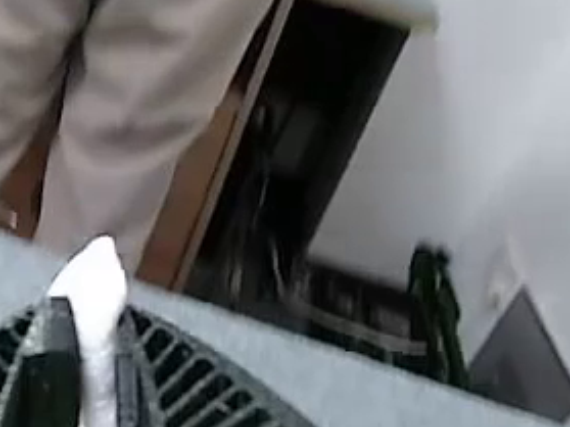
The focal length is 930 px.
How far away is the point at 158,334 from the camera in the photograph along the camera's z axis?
0.123 meters

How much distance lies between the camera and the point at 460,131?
1.695 metres

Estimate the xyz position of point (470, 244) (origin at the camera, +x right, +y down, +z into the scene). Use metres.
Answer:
(0.318, 0.051, 1.709)

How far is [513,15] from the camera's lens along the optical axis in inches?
62.42

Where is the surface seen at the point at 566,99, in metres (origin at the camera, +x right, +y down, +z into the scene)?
(0.422, -0.177, 1.506)

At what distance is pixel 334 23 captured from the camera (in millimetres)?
1619

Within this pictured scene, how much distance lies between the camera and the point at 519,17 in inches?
62.00

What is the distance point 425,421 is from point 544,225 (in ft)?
2.991

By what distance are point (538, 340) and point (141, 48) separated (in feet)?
2.996

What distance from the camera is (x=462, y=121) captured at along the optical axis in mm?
1690

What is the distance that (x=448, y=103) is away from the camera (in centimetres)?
169.2

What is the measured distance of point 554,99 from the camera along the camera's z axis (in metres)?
1.533

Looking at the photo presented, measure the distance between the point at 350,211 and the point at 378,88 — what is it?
0.867 feet

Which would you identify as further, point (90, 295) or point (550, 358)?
point (550, 358)

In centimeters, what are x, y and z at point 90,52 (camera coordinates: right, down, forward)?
(-19.0, -15.9, 89.5)

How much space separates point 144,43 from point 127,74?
39mm

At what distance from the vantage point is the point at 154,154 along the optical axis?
95.7 centimetres

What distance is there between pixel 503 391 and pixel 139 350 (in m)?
1.558

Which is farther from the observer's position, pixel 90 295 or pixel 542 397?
pixel 542 397

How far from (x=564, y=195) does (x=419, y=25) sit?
33.4cm
